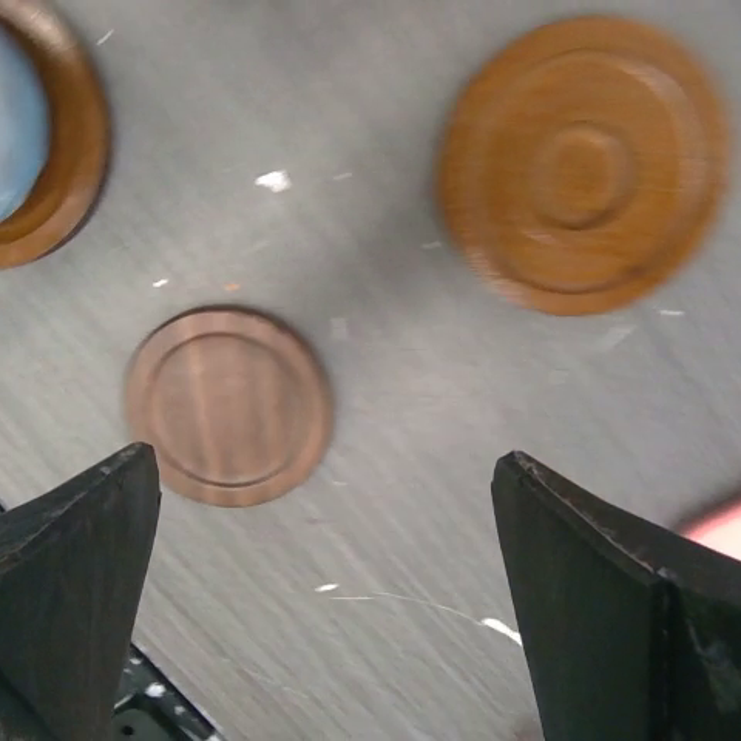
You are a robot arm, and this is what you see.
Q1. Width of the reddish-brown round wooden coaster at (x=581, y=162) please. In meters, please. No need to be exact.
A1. approx. 0.11 m

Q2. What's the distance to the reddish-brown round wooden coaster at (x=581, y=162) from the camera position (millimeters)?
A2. approx. 254 mm

